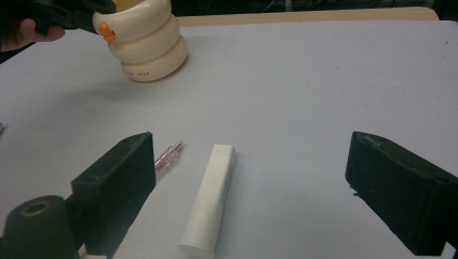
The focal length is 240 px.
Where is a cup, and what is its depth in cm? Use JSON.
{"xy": [148, 45], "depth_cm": 30.0}
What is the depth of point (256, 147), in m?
0.22
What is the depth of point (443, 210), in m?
0.06
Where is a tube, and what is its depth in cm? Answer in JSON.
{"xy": [211, 199], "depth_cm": 17.3}
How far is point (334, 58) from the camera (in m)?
0.29
